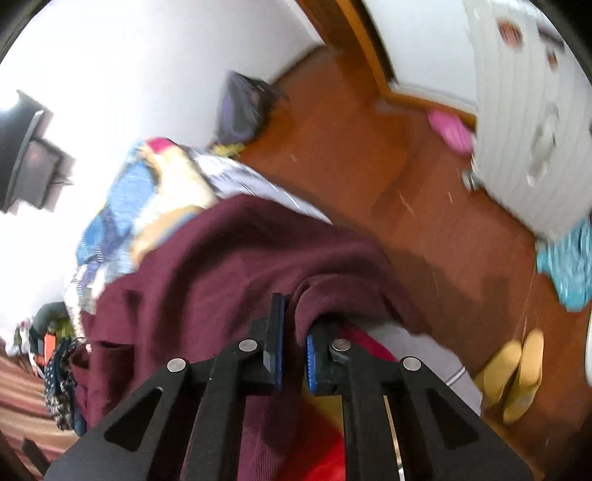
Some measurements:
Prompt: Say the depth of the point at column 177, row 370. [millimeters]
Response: around 63 mm

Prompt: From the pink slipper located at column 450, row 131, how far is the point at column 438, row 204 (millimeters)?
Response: around 290 mm

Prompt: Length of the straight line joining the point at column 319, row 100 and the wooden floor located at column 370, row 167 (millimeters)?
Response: around 620 mm

